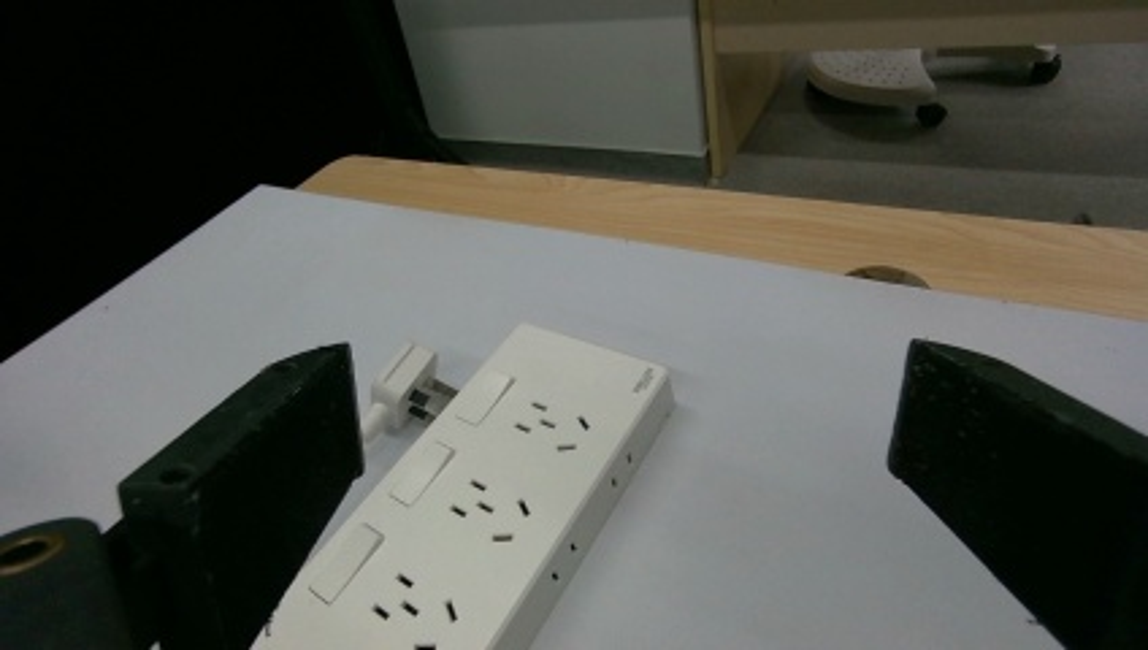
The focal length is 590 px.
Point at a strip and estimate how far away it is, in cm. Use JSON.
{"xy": [472, 521], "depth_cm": 22.5}
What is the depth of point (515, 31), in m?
1.46
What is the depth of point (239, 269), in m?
0.46
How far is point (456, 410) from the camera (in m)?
0.27
